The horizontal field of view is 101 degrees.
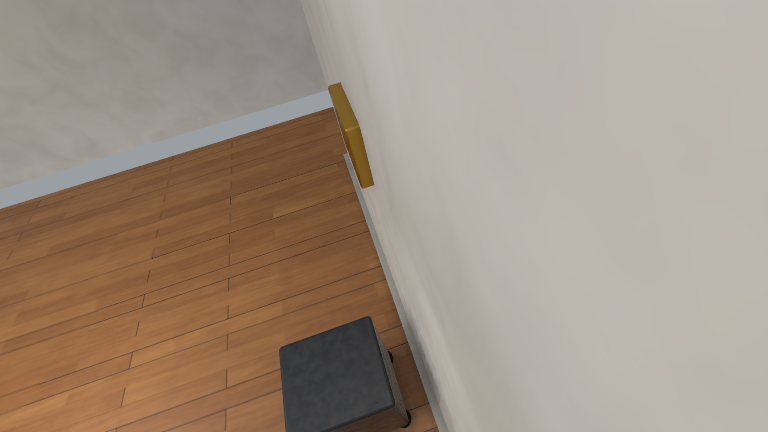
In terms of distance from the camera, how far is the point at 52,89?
3628 millimetres

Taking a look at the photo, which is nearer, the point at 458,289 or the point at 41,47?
the point at 458,289

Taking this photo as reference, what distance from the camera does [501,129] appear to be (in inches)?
6.70

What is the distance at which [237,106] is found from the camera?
4.362 metres

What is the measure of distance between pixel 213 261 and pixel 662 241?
331.7 cm

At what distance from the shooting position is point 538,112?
13.6 cm

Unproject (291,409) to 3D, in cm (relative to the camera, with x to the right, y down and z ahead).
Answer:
(-41.8, 87.5, 145.0)

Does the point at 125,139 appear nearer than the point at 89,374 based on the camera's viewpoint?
No

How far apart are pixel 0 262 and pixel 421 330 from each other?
4674 millimetres

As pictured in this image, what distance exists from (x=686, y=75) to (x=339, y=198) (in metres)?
3.169

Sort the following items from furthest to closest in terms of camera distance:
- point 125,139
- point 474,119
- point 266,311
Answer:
point 125,139 > point 266,311 > point 474,119

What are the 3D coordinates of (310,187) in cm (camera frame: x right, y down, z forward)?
(-77.1, -29.9, 336.4)

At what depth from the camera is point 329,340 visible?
5.311 feet

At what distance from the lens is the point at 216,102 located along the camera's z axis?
13.927 ft

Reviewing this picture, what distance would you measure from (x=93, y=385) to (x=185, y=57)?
11.246ft

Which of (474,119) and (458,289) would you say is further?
(458,289)

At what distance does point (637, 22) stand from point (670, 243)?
0.208 ft

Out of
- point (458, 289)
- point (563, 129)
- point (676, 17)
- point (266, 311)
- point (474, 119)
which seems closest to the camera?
point (676, 17)

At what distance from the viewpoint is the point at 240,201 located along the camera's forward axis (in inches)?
133.61

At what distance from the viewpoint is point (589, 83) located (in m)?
0.106

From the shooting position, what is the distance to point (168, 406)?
221.3 centimetres

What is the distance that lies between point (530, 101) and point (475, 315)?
10.67 inches

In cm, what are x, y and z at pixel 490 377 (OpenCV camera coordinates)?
(12.7, 19.2, 38.2)
